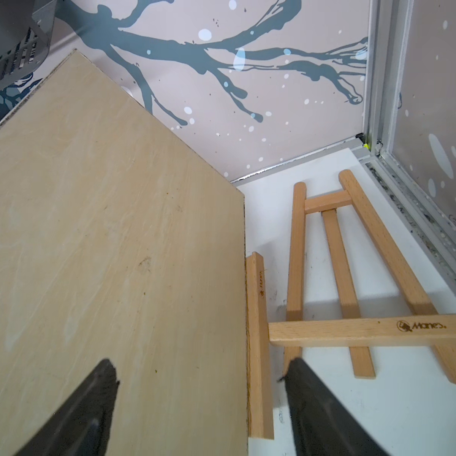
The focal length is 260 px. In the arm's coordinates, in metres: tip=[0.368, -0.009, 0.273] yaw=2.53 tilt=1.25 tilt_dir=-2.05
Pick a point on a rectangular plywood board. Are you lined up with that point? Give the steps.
Rectangular plywood board: pixel (67, 257)
Where the gripper would land, going straight down: (293, 446)
Gap right in the image ~ -0.114 m
Gap up in the image ~ 0.088 m
Image right, in the arm's axes = (cos(yaw), sin(yaw)) = (cos(2.53), sin(2.53)) = (-0.819, 0.574)
Image up, in the arm's axes = (-sin(yaw), cos(yaw)) = (-0.574, -0.819)
Move = gap right * image right + gap up * image up = -0.114 * (-0.819, 0.574) + 0.088 * (-0.574, -0.819) = (0.043, -0.138) m
New position = tip + move = (0.368, -0.009) + (0.043, -0.138) = (0.411, -0.147) m
Length of the move = sqrt(0.043**2 + (-0.138)**2) = 0.145 m
Lined up (within 0.02 m)? 0.145 >= 0.02, so no
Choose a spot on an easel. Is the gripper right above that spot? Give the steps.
Easel: pixel (439, 331)
Where the gripper would land, going straight down: (293, 446)
Gap right in the image ~ 0.158 m
Gap up in the image ~ 0.071 m
Image right, in the arm's axes = (cos(yaw), sin(yaw)) = (cos(2.53), sin(2.53)) = (-0.819, 0.574)
Image up, in the arm's axes = (-sin(yaw), cos(yaw)) = (-0.574, -0.819)
Move = gap right * image right + gap up * image up = 0.158 * (-0.819, 0.574) + 0.071 * (-0.574, -0.819) = (-0.170, 0.033) m
New position = tip + move = (0.368, -0.009) + (-0.170, 0.033) = (0.198, 0.024) m
Length of the move = sqrt((-0.170)**2 + 0.033**2) = 0.173 m
Lined up (within 0.02 m)? 0.173 >= 0.02, so no
